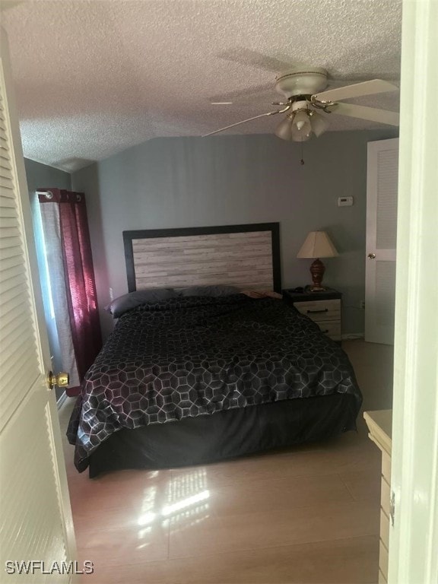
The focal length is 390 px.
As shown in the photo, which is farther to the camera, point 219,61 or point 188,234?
point 188,234

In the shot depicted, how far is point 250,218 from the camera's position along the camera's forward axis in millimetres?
4227

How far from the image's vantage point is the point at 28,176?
2.92 m

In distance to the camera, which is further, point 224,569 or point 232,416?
point 232,416

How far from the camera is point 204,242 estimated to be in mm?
4191

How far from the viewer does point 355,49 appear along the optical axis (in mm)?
1836

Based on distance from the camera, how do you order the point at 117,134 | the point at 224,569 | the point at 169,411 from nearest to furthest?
the point at 224,569 < the point at 169,411 < the point at 117,134

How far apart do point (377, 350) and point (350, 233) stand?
129 centimetres

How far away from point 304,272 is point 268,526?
9.53 ft

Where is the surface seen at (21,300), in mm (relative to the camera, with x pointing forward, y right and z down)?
(1093, -547, 24)

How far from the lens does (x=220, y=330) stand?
300 centimetres

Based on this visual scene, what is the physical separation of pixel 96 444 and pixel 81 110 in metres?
1.95

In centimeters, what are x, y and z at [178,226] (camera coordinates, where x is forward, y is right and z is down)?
(418, -43, -70)

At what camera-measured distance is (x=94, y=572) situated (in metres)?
1.71

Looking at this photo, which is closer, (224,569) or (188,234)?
(224,569)

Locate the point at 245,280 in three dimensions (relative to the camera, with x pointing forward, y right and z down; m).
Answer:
(4.29, 0.29, -0.12)

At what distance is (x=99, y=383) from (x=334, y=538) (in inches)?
56.4

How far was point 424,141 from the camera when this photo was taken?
587mm

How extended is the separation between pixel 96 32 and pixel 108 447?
206 cm

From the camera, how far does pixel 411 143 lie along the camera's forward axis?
61cm

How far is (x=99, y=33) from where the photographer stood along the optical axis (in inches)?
61.7

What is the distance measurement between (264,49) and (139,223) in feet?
8.58

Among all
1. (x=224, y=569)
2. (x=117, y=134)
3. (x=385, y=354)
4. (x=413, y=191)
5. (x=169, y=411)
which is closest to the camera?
(x=413, y=191)
